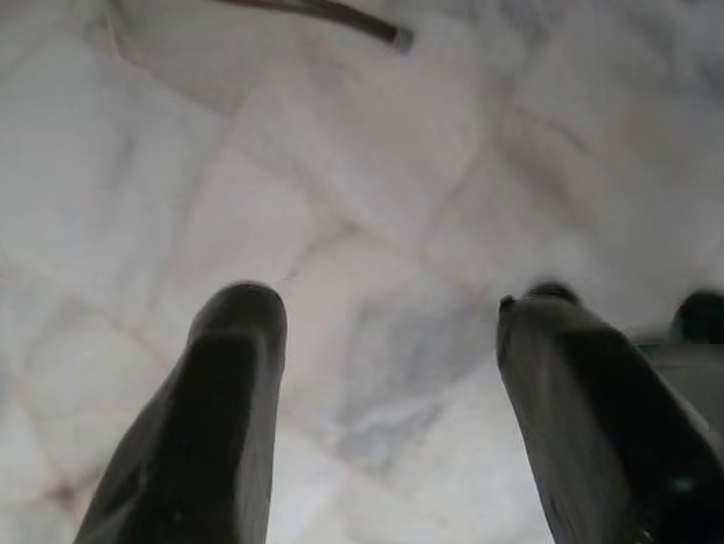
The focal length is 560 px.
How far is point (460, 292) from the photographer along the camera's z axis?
65.4 centimetres

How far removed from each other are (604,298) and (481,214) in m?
0.167

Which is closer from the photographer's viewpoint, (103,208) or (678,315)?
(678,315)

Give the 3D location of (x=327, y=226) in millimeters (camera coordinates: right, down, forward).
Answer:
(-41, -54, 665)

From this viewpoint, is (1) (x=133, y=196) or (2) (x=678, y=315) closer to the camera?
(2) (x=678, y=315)

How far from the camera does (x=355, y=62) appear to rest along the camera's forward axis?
660 mm

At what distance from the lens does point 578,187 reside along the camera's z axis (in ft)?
2.106

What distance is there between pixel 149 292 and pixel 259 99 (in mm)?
275

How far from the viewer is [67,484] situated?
2.313ft

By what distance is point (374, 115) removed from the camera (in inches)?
25.95

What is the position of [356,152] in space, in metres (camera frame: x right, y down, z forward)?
(-0.007, -0.142, 0.661)

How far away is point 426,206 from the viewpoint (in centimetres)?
65.6

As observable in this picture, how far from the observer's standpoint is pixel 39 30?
75.2 centimetres

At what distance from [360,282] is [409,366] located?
0.114 m

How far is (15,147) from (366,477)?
643 millimetres

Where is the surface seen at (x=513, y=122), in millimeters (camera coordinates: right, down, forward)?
(176, -174, 647)

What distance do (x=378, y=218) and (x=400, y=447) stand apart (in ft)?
0.889

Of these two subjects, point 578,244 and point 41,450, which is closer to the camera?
point 578,244

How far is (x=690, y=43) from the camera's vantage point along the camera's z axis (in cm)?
62.8

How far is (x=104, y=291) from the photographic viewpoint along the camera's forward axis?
690 mm

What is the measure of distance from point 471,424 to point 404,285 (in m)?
0.178
